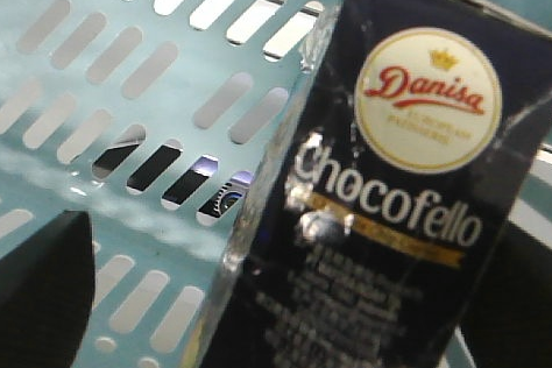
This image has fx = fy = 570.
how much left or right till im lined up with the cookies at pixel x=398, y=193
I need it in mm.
right: 20 mm
